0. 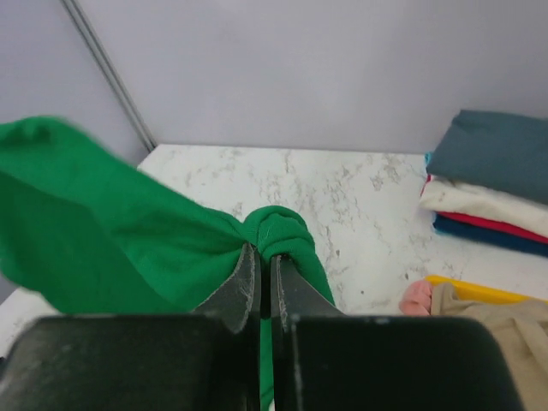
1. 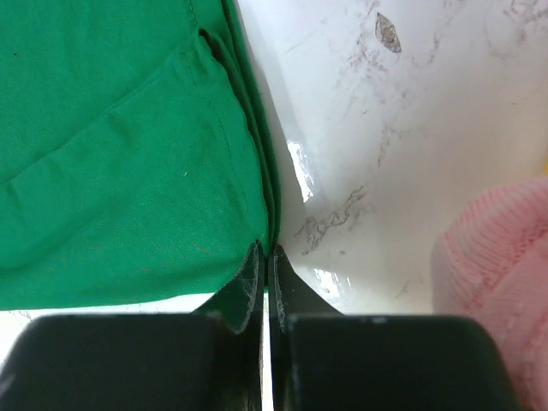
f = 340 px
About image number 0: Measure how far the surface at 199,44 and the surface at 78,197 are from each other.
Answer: That's roughly 749 millimeters.
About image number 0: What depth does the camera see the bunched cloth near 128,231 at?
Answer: The camera is 161 millimeters from the bunched cloth near 128,231.
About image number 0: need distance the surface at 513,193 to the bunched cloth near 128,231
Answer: Approximately 568 millimeters.
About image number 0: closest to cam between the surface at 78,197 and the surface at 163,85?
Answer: The surface at 78,197, it seems.
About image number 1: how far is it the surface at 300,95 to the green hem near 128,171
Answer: Estimated: 93 millimeters.
